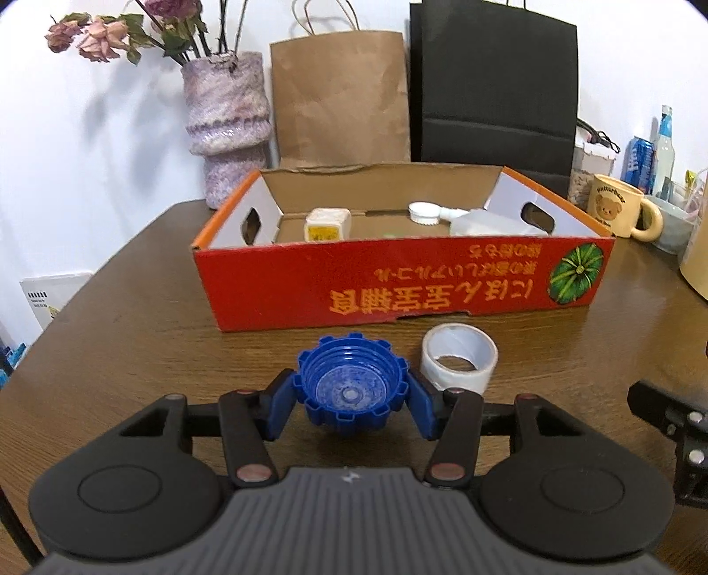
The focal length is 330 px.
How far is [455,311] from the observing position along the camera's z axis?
0.803 ft

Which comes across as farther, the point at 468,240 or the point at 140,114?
the point at 140,114

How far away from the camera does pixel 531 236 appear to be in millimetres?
208

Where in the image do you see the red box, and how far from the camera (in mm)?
[398, 283], 224 mm

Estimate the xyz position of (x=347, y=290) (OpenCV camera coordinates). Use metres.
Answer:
(-0.003, -0.003, 0.225)

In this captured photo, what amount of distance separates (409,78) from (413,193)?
0.715 feet

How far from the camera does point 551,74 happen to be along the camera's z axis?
34.6cm

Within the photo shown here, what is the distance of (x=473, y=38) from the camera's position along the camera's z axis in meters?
0.335

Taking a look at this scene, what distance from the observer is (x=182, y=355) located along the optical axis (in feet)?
0.731

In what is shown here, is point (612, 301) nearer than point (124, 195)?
Yes

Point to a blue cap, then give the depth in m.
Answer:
(352, 385), 0.156 m

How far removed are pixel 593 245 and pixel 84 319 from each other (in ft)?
1.592

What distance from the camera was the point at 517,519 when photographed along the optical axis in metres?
0.042

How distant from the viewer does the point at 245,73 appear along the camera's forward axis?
1.231 ft

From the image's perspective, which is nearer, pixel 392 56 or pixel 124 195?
pixel 392 56

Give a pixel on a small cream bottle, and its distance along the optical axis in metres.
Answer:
(328, 224), 0.329 metres

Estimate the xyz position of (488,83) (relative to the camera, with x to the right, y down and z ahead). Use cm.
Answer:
(19.5, -30.3, 37.1)

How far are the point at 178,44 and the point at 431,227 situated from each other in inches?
18.03

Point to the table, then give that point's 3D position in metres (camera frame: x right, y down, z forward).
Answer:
(133, 336), at (-0.191, 0.036, 0.240)

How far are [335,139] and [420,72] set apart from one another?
0.547 ft

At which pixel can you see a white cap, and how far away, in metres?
(424, 214), 0.399 metres

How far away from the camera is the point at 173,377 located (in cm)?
20.5
